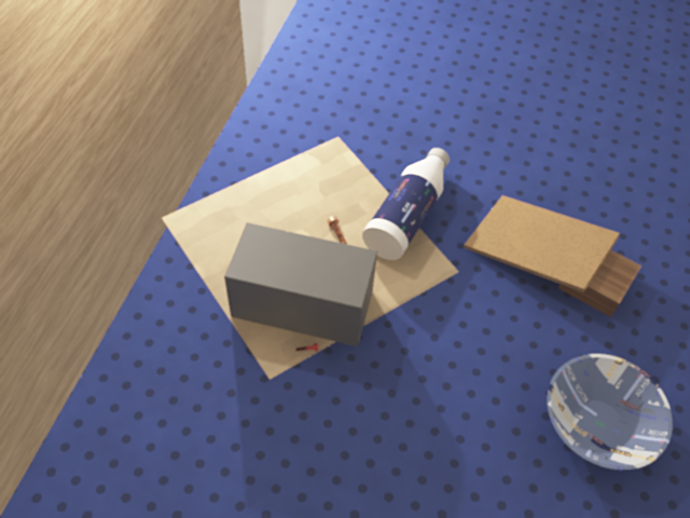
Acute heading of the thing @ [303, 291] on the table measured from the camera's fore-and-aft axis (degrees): 79
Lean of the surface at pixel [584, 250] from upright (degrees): 76
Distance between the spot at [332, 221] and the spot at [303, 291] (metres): 0.182
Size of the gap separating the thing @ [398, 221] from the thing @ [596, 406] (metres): 0.237
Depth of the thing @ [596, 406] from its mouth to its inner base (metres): 0.040
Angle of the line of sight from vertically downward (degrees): 35
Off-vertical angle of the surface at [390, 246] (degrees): 0
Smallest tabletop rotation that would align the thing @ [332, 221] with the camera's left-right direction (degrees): 67
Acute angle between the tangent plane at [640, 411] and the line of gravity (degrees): 43
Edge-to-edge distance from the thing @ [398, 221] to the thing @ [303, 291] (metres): 0.053
